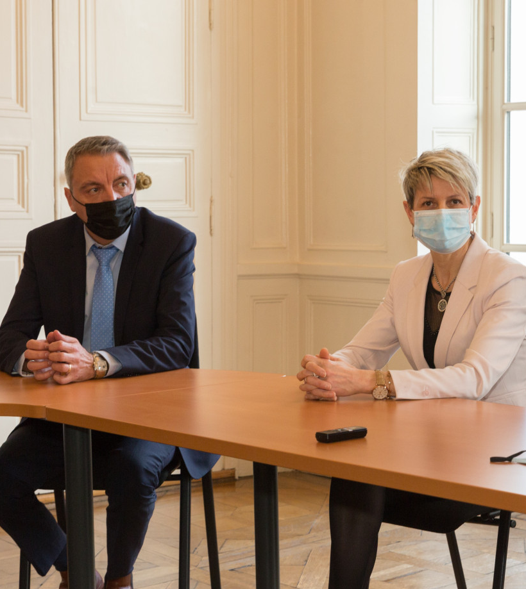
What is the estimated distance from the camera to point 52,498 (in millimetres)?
3708

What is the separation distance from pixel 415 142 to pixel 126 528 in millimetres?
2218

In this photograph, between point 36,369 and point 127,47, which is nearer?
point 36,369

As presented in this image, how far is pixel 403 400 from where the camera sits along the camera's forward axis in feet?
6.14

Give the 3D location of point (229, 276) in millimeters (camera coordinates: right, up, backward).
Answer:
(-160, 85, -4145)

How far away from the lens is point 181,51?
3.98 meters

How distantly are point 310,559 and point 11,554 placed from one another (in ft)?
3.59

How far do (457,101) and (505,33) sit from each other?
0.37m

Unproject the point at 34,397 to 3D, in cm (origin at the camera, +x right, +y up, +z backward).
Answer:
(-51, -23, -194)

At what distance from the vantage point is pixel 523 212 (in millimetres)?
3793

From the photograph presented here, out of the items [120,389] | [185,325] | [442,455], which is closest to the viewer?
[442,455]

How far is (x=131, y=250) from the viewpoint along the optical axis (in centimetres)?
250

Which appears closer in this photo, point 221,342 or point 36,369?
point 36,369

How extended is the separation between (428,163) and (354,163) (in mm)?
1702

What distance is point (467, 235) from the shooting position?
2283 millimetres

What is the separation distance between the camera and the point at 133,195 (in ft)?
8.32

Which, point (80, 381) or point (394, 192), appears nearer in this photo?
point (80, 381)

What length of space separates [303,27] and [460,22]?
0.77m

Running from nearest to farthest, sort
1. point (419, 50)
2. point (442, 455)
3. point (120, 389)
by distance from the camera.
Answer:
1. point (442, 455)
2. point (120, 389)
3. point (419, 50)

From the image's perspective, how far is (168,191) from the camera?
3972 mm

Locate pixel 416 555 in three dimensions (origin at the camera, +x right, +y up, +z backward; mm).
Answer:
(548, -933, -3109)

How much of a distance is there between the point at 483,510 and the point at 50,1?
2.78m

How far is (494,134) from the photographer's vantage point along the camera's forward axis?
387 cm
